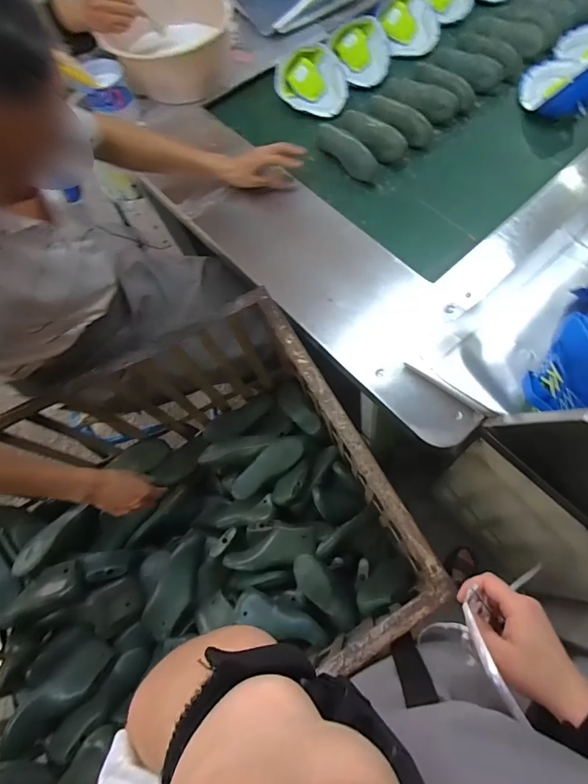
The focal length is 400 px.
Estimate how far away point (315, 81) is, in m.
0.977
